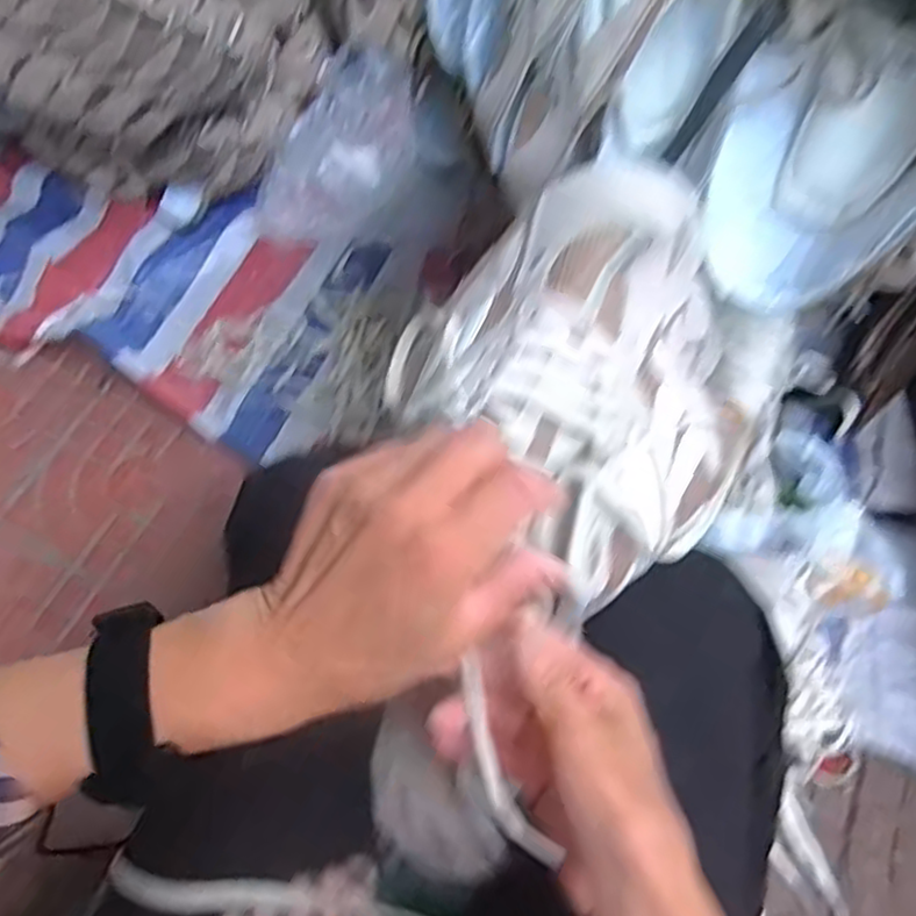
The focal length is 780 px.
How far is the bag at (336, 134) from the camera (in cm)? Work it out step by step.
Edges: (381, 51), (271, 239)
Physical span ≈ 30.8 cm
Span in the image = √((381 - 271)² + (239 - 51)²) = 218 px
Distance from the camera = focal length · physical span / span in the image = 780 · 30.8 / 218 = 110.2 cm
